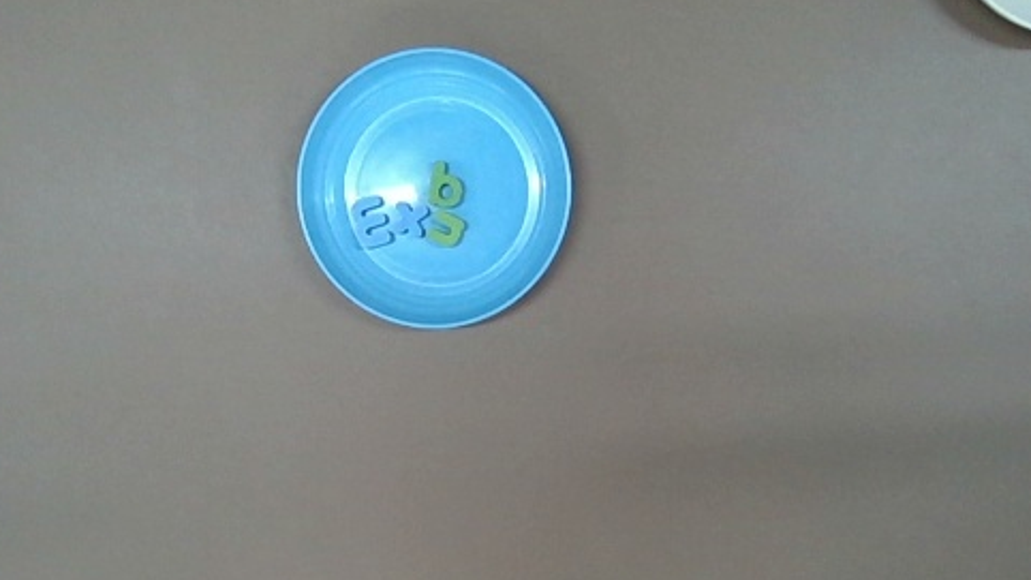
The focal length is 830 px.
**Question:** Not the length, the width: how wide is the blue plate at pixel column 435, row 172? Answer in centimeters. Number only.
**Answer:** 19.8

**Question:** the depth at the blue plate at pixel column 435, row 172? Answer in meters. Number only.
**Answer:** 0.615

